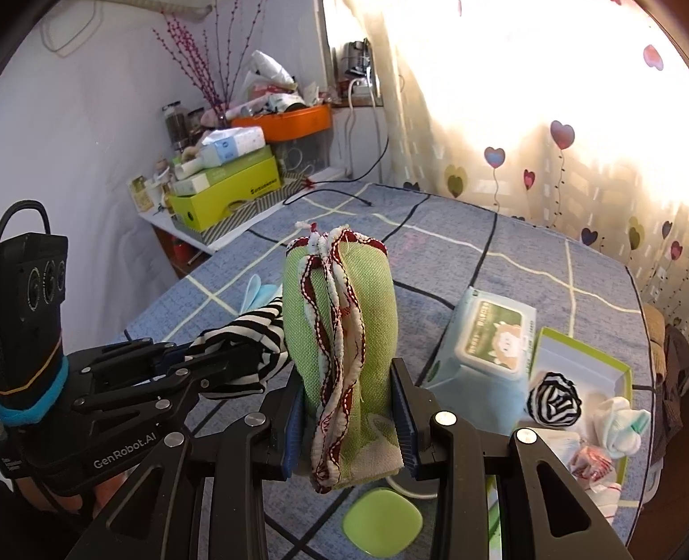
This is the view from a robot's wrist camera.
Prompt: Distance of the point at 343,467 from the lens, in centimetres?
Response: 8.9 cm

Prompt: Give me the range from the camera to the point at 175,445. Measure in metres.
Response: 0.058 m

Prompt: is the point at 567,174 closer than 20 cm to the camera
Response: No

